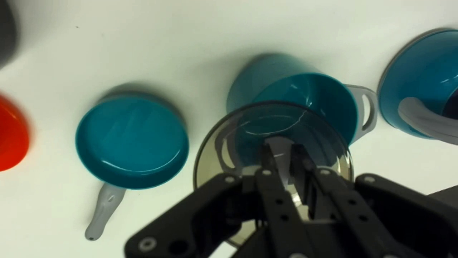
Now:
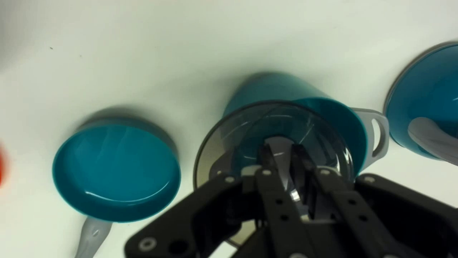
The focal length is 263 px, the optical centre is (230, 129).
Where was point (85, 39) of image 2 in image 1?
[105, 19]
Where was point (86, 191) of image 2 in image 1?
[103, 160]
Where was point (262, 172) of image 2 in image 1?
on the gripper
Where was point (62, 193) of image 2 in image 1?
[82, 160]
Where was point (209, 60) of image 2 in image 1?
[217, 40]
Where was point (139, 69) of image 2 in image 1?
[153, 48]
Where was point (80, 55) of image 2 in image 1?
[100, 33]
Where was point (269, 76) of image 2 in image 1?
[272, 56]
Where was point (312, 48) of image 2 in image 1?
[313, 30]
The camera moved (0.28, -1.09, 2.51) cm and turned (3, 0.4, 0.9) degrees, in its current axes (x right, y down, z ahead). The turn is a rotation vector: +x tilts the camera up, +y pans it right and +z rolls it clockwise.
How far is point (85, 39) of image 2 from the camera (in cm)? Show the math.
In image 1: (105, 19)
Lens distortion: small
Without the rotation = (105, 19) rotated by (-3, -0.4, -0.9) degrees = (104, 36)
Parallax in x = 104 − 85 = 19 px
Pixels from centre = 104 − 230 = -126 px
Depth = (focal length × move right − pixels from centre × move ahead) / parallax = (263 × 0.28 − (-126) × 2.51) / 19 = (73.64 − (-316.26)) / 19 = 389.9 / 19 = 20.5 cm
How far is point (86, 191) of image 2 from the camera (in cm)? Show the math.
In image 1: (103, 160)
Lens distortion: small
Without the rotation = (103, 160) rotated by (-3, -0.4, -0.9) degrees = (100, 176)
Parallax in y = 176 − 191 = -15 px
Pixels from centre = 176 − 129 = 47 px
Depth = (focal length × move down − pixels from centre × move ahead) / parallax = (263 × (-1.09) − 47 × 2.51) / (-15) = (-286.67 − 117.97) / (-15) = -404.64 / (-15) = 27.0 cm
